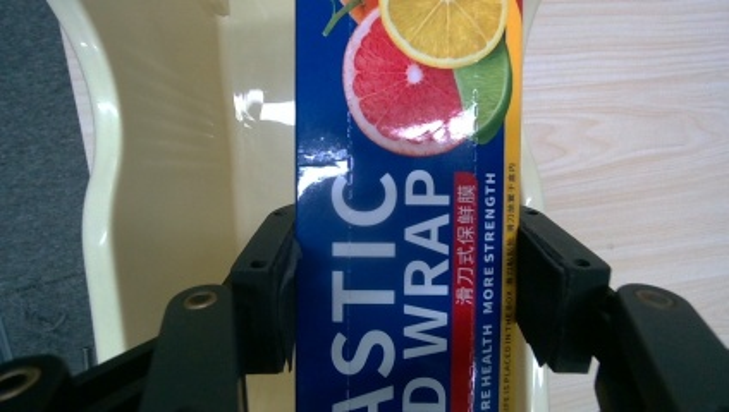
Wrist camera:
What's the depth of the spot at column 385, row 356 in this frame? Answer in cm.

9 cm

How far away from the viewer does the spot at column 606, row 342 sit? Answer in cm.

7 cm

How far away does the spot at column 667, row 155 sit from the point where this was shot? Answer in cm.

32 cm

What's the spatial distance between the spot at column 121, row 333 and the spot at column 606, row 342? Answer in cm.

15 cm

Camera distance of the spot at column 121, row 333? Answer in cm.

13 cm

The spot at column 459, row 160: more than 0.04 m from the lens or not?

yes

